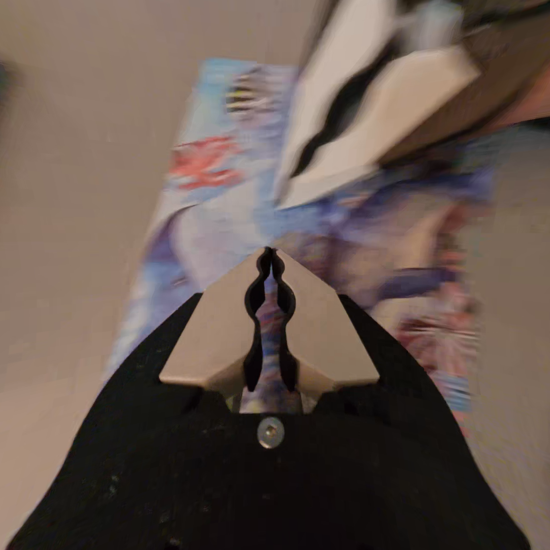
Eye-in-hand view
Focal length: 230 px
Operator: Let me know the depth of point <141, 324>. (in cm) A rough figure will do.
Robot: I'd estimate 16 cm.
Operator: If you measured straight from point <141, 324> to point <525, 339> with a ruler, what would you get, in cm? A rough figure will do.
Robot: ~24 cm
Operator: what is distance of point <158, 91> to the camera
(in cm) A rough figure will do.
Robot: About 19 cm.
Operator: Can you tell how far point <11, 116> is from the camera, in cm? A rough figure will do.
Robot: I'd say 19 cm.
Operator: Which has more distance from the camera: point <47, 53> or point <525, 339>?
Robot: Point <47, 53> is further.
